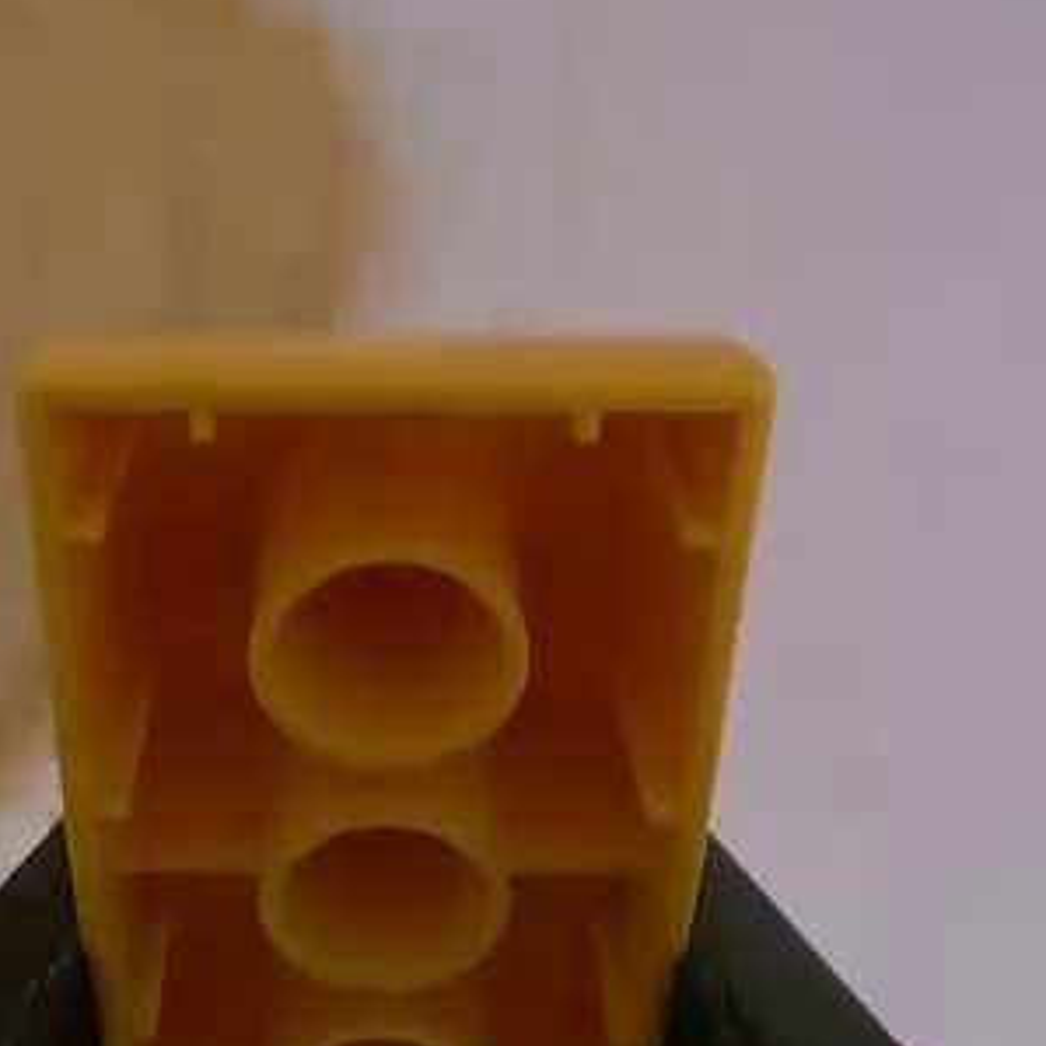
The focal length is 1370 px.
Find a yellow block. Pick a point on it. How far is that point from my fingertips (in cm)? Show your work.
Where the fingertips would meet: at (365, 872), depth ≈ 9.5 cm
Yellow block: at (390, 764), depth ≈ 6.4 cm
Ahead = object depth − fingertip depth = 6.4 − 9.5 = -3.1 cm
Right of the fingertips ≈ 0.1 cm
Down from the fingertips ≈ -1.6 cm
Straight-line distance = √(ahead² + right² + down²) = √((-3.1)² + 0.1² + (-1.6)²) = 3.5 cm
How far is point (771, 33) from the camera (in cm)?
17.7
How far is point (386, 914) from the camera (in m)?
0.069
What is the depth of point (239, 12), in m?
0.166
